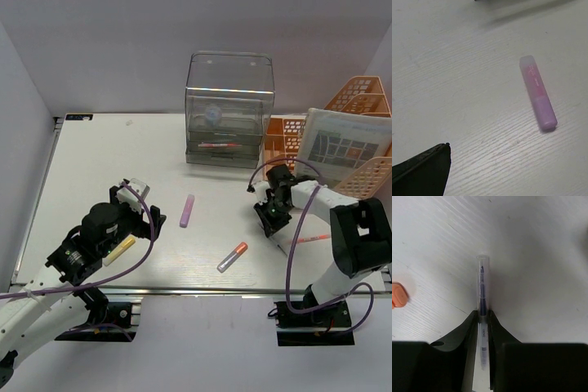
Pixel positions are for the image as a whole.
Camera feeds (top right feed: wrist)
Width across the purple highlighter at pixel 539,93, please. approx. 23 millimetres
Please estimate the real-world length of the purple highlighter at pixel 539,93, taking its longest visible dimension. approx. 120 millimetres
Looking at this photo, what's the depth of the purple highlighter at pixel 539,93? approx. 364 millimetres
